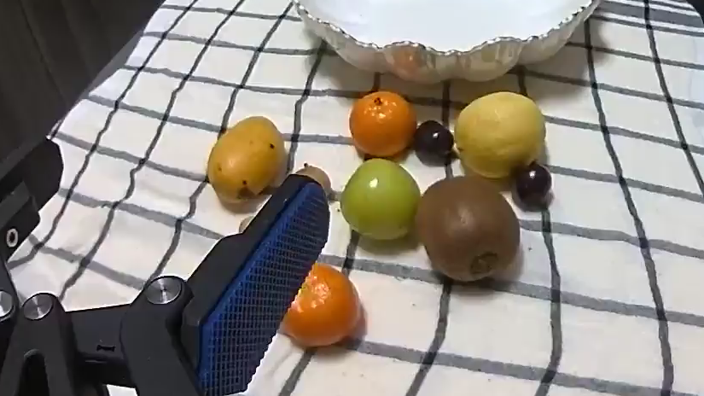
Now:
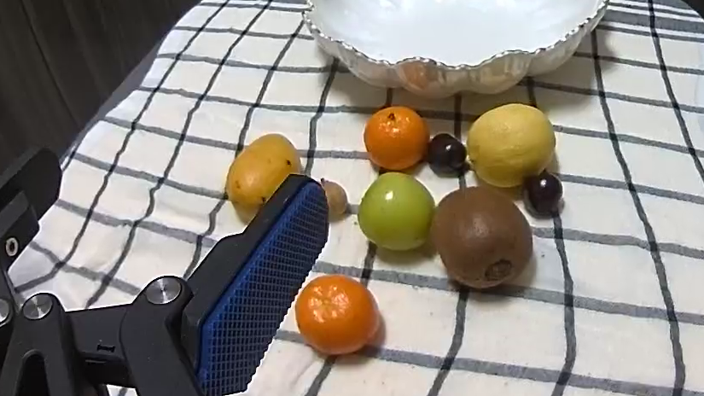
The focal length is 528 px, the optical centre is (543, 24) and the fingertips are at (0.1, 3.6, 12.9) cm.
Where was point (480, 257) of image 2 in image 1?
[466, 249]
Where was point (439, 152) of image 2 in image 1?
[425, 139]
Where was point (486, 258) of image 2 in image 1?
[472, 250]
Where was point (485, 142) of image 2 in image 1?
[474, 131]
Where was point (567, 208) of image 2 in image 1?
[556, 201]
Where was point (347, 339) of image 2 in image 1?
[327, 330]
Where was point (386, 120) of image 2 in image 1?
[373, 105]
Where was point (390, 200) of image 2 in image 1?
[374, 188]
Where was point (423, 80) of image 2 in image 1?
[412, 65]
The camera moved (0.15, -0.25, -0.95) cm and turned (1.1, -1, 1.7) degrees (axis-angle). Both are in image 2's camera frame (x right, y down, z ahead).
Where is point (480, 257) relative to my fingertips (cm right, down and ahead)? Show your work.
In image 1: (466, 249)
Lens distortion: too large to triangulate
Estimated depth ≈ 26.2 cm
Right of the camera ≈ -3.4 cm
Down from the camera ≈ 12.5 cm
Offset = (right, down, depth) - fingertips = (-3.4, 12.5, 26.2) - (0.1, 3.6, 12.9) = (-3.5, 8.9, 13.3) cm
Is that point where the fingertips would close? no
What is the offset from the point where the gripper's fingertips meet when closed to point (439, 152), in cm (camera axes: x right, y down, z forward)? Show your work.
In image 1: (425, 139)
Lens distortion: small
Corrected for the turn = (425, 139) rotated by (-1.1, 1, -1.7) degrees = (438, 153)
Shift in x = 438 - 439 = -1 px, too small to triangulate
Estimated depth ≈ 35.9 cm
Right of the camera ≈ -7.4 cm
Down from the camera ≈ 9.0 cm
Offset = (right, down, depth) - fingertips = (-7.4, 9.0, 35.9) - (0.1, 3.6, 12.9) = (-7.5, 5.4, 23.0) cm
Is that point where the fingertips would close? no
